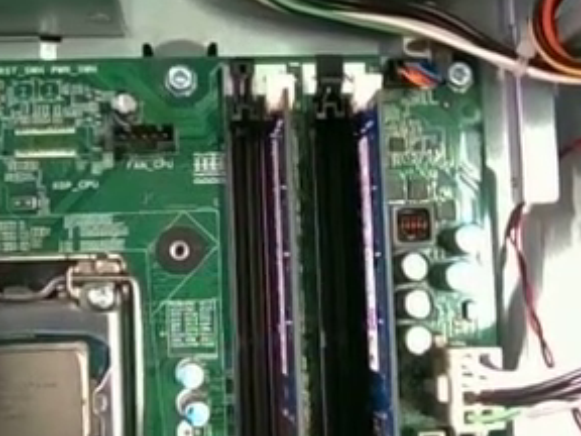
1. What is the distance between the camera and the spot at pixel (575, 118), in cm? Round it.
Roughly 23 cm.
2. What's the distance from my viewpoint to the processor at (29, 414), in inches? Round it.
Roughly 7 in.
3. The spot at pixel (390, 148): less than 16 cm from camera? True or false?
False.
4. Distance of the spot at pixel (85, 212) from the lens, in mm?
Roughly 201 mm.
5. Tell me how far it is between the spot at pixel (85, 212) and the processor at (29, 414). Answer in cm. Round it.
Roughly 5 cm.
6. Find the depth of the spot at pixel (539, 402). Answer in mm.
Roughly 169 mm.
